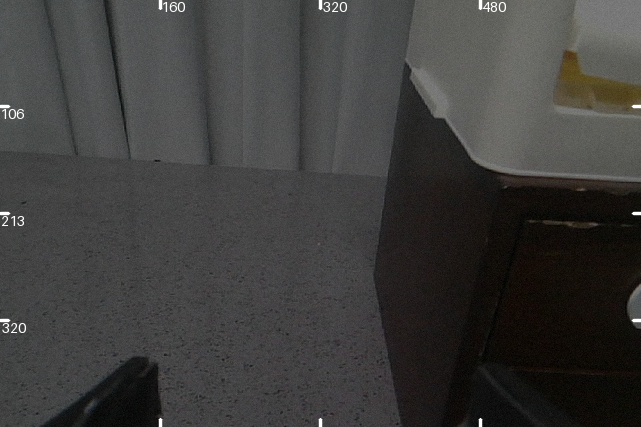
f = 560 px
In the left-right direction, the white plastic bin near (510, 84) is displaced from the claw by 3 inches right.
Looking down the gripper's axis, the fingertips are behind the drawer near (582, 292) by 5 inches.
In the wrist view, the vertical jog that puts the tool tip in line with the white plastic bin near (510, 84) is 2 inches up.
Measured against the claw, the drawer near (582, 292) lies right.
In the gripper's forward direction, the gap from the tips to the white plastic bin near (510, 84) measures 5 inches.
